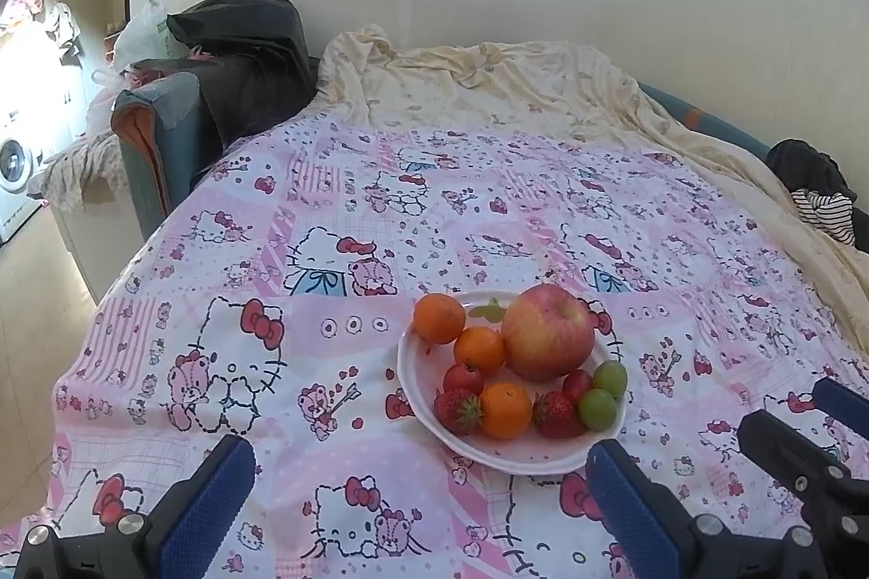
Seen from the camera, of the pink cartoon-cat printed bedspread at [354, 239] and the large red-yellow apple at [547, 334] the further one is the pink cartoon-cat printed bedspread.
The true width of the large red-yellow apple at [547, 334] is 0.078m.
